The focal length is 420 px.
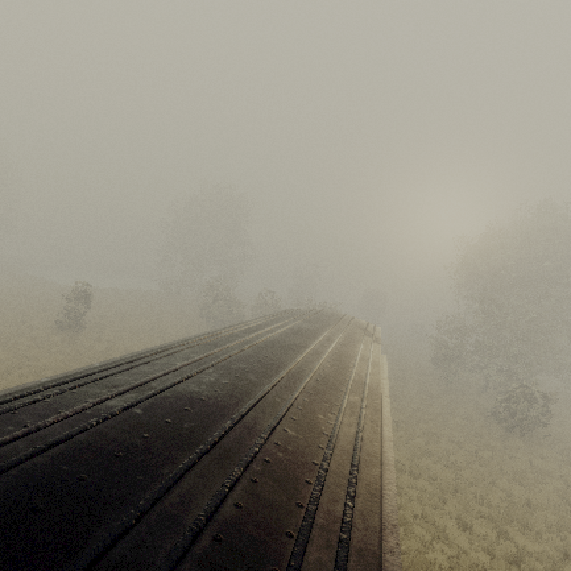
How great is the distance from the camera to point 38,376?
1745cm

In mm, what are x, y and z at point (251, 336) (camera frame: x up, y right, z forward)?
(-978, -643, 7774)

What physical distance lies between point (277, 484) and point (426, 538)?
1092 cm

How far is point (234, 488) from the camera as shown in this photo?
2.64m

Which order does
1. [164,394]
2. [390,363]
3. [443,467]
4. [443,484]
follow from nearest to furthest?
[164,394] < [443,484] < [443,467] < [390,363]

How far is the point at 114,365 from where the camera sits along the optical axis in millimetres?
4981

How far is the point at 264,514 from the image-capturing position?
8.13 feet

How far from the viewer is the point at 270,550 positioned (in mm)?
2207

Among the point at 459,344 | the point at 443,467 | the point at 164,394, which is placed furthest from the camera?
the point at 459,344

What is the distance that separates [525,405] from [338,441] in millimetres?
22541

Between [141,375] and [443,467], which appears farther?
[443,467]

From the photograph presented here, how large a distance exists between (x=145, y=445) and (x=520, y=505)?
16614 mm

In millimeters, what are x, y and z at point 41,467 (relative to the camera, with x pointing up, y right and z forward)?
(-1066, -1422, 2355)

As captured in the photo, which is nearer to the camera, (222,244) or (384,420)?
(384,420)

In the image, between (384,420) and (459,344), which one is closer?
(384,420)

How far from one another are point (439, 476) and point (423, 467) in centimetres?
77

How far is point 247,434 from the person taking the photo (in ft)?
11.3

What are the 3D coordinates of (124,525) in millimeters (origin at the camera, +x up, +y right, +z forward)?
(-1178, -787, 1978)

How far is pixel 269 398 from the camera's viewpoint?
14.5 feet

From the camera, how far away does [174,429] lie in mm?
3181

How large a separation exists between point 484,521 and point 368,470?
12.7 meters

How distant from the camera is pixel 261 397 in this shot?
432 centimetres
